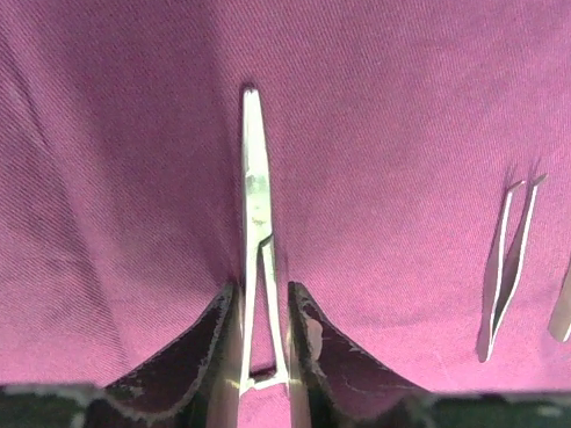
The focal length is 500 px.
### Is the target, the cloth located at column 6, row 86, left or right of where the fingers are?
left

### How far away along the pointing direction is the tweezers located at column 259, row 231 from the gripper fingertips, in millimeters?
about 7 millimeters

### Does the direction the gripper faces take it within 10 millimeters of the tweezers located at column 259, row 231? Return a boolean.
false

